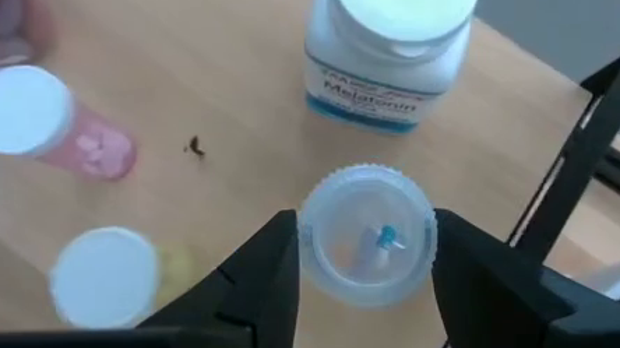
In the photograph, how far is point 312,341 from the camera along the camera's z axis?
0.587ft

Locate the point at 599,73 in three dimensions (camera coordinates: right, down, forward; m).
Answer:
(0.124, -0.043, 0.186)

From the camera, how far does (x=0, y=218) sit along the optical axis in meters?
0.187

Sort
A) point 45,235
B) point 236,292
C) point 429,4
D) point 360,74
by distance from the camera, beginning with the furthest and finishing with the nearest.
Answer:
point 45,235
point 360,74
point 429,4
point 236,292

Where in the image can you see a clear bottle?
(367,232)

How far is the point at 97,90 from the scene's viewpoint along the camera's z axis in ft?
0.642

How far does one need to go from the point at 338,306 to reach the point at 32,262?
12.1 centimetres

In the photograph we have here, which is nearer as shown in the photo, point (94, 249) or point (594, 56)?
point (94, 249)

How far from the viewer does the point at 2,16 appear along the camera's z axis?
0.543 feet

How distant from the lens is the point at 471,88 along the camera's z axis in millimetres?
197

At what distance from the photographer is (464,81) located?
7.76 inches

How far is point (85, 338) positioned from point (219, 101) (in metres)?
0.167

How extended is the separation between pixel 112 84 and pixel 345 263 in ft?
0.465

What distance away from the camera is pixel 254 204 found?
0.187 meters

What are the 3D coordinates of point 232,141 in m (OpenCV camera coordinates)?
(-0.032, -0.013, 0.192)

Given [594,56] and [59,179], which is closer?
[59,179]

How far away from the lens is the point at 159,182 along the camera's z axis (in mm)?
189

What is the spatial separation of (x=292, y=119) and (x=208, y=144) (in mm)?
36
